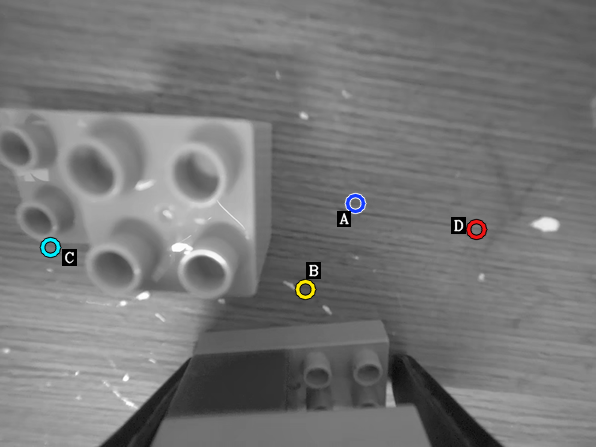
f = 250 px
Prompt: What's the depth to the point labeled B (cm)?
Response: 8.0

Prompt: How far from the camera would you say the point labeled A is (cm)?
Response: 7.0

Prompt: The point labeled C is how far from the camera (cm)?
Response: 8.0

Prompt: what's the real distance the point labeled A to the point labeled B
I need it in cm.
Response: 3.0

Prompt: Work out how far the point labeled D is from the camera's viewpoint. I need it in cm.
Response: 7.1

